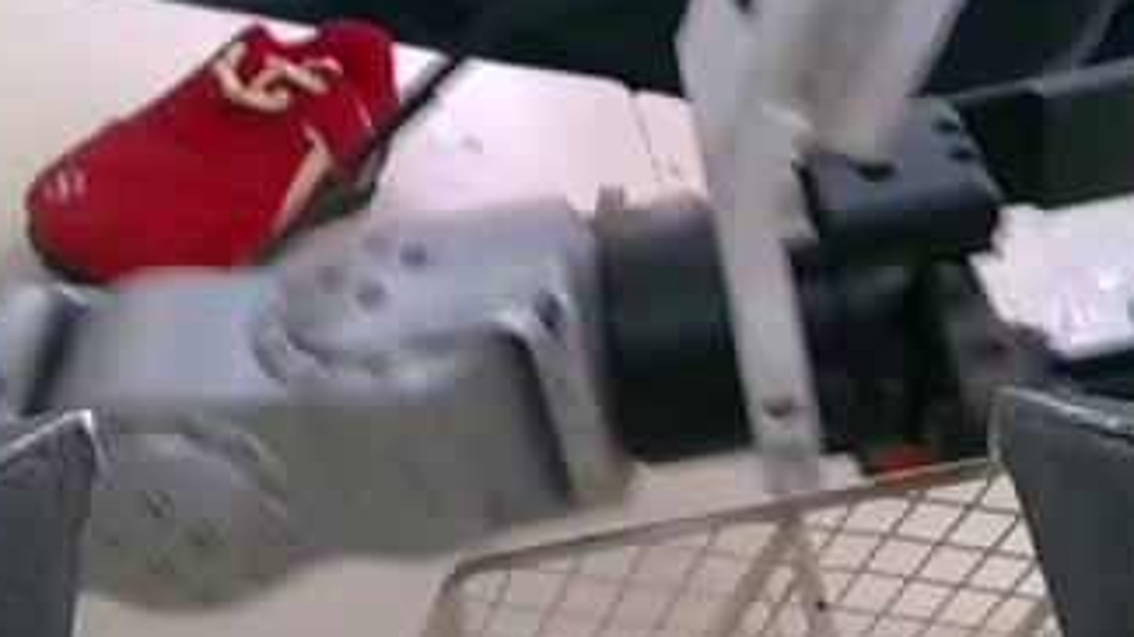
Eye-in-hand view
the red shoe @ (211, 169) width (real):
6.8 cm
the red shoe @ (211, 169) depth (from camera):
49.7 cm
